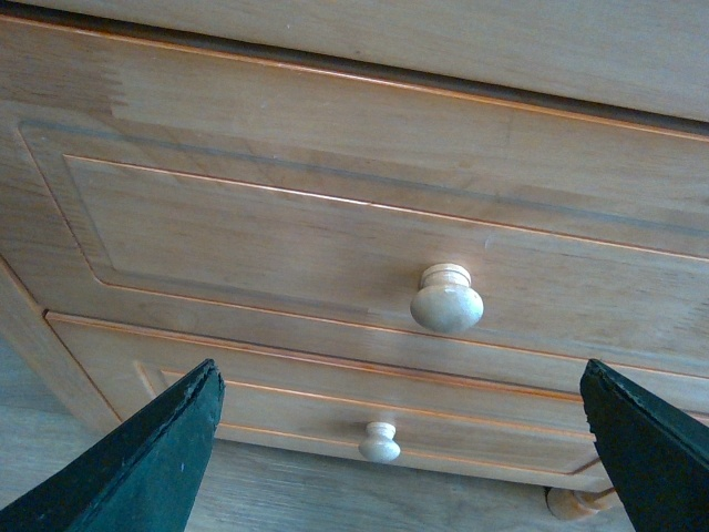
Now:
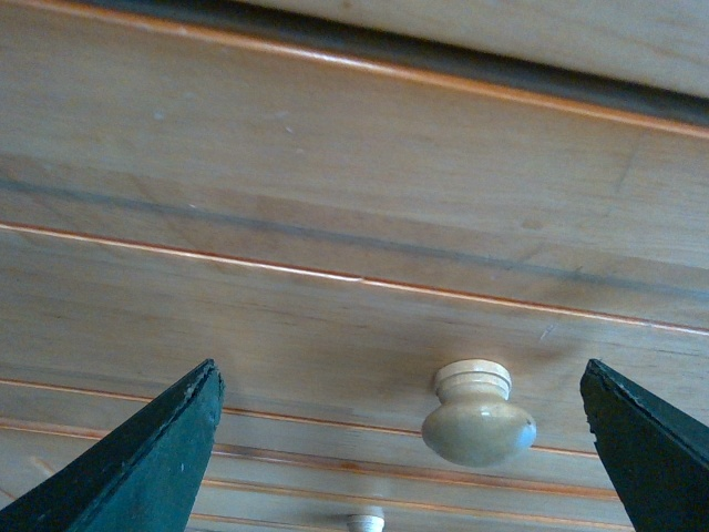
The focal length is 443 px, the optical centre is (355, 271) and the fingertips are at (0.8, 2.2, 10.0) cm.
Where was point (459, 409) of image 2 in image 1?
[431, 287]
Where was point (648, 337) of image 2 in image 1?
[554, 244]
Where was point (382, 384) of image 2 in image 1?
[387, 285]
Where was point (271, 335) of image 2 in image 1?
[315, 245]
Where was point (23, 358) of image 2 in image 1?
[152, 268]
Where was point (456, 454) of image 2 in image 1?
[429, 318]
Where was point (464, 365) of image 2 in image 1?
[439, 266]
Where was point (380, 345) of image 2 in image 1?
[383, 252]
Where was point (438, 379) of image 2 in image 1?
[422, 278]
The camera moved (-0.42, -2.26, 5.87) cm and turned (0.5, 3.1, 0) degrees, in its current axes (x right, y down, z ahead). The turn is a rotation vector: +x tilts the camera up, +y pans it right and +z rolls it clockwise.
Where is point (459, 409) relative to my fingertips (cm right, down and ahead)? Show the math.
In image 1: (431, 287)
Lens distortion: small
With the camera's turn undone = (431, 287) rotated by (-0.5, -3.1, 0) degrees = (407, 291)
Parallax in y = 291 − 409 = -118 px
Pixels from centre = 291 − 271 = 20 px
Depth = (focal length × move down − pixels from centre × move ahead) ÷ parallax = (443 × (-2.26) − 20 × 5.87) ÷ (-118) = (-1001.18 − 117.4) ÷ (-118) = -1118.58 ÷ (-118) = 9.5 cm
Right of the camera = (x − centre x) × depth ÷ focal length = (459 − 355) × 9.5 ÷ 443 = 2.2 cm
Down from the camera = (y − centre y) × depth ÷ focal length = (409 − 271) × 9.5 ÷ 443 = 3.0 cm
From the fingertips = (right, down, depth) − fingertips = (2.2, 3.0, 9.5) − (0.8, 2.2, 10.0) = (1.4, 0.8, -0.5) cm
Between the fingers? yes
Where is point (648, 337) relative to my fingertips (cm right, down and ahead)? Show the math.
In image 1: (554, 244)
Lens distortion: small
With the camera's turn undone = (554, 244) rotated by (-0.5, -3.1, 0) degrees = (526, 248)
Parallax in x = 526 − 648 = -122 px
Pixels from centre = 526 − 355 = 171 px
Depth = (focal length × move right − pixels from centre × move ahead) ÷ parallax = (443 × (-0.42) − 171 × 5.87) ÷ (-122) = (-186.06 − 1003.77) ÷ (-122) = -1189.83 ÷ (-122) = 9.8 cm
Right of the camera = (x − centre x) × depth ÷ focal length = (648 − 355) × 9.8 ÷ 443 = 6.5 cm
Down from the camera = (y − centre y) × depth ÷ focal length = (337 − 271) × 9.8 ÷ 443 = 1.5 cm
From the fingertips = (right, down, depth) − fingertips = (6.5, 1.5, 9.8) − (0.8, 2.2, 10.0) = (5.7, -0.7, -0.2) cm
Between the fingers? no
